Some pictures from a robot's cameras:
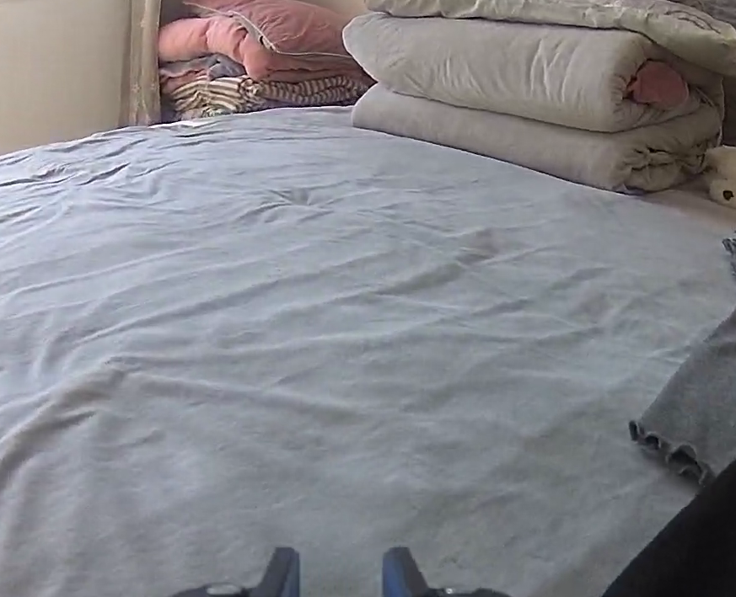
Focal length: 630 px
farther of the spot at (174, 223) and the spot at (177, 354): the spot at (174, 223)
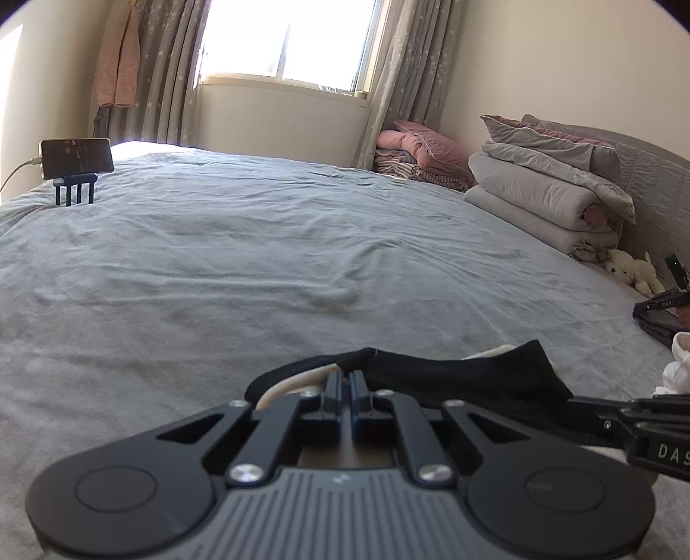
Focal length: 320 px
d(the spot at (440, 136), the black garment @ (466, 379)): 214 cm
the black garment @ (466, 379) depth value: 18 cm
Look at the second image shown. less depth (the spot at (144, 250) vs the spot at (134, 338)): the spot at (134, 338)
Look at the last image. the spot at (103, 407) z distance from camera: 13 cm
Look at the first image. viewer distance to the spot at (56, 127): 200 cm
